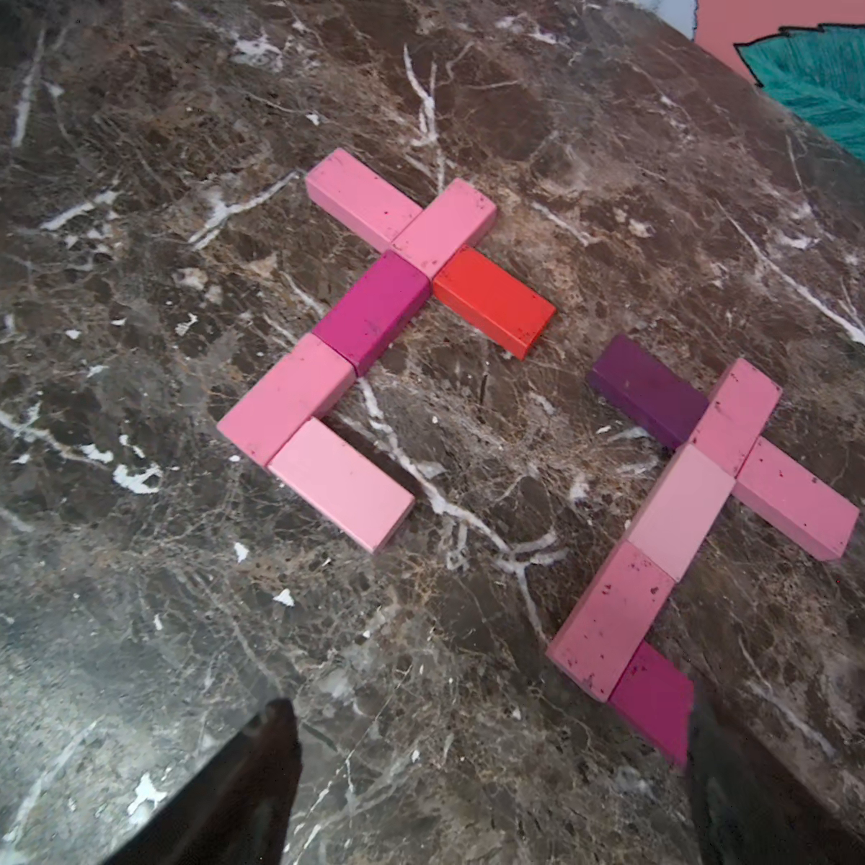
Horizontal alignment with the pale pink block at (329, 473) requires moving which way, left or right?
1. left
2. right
1
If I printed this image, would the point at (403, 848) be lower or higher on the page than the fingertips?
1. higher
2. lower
2
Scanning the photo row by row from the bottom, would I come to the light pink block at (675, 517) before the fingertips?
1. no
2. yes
1
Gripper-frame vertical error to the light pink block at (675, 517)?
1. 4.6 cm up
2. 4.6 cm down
2
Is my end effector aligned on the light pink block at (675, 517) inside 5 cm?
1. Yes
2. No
2
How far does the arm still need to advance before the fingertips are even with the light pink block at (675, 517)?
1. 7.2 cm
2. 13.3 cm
2
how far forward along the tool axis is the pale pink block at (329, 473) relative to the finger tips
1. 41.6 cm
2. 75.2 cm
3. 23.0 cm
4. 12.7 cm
4
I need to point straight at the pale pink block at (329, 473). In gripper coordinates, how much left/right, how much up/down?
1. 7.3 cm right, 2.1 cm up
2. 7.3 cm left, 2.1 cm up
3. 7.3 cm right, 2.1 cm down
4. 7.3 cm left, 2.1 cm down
4
